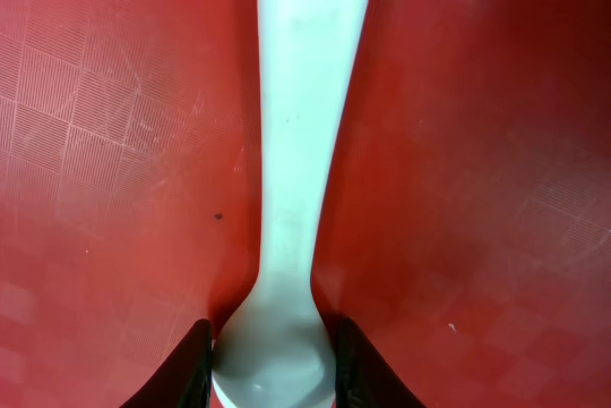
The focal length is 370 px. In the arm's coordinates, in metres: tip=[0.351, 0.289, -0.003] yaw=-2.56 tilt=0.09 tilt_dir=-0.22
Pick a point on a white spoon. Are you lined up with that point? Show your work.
White spoon: pixel (294, 170)
Going straight down, the gripper lands at: (272, 338)
Offset right in the image ~ 0.005 m
Offset up in the image ~ 0.046 m
Image right, in the arm's axes = (cos(yaw), sin(yaw)) = (cos(-2.56), sin(-2.56)) = (-0.836, -0.549)
Image up, in the arm's axes = (-sin(yaw), cos(yaw)) = (0.549, -0.836)
Move = offset right * image right + offset up * image up = 0.005 * (-0.836, -0.549) + 0.046 * (0.549, -0.836) = (0.021, -0.041) m
New position = tip + move = (0.351, 0.289) + (0.021, -0.041) = (0.372, 0.248) m
Length of the move = sqrt(0.021**2 + (-0.041)**2) = 0.046 m
Lined up (within 0.02 m)? 0.046 >= 0.02, so no
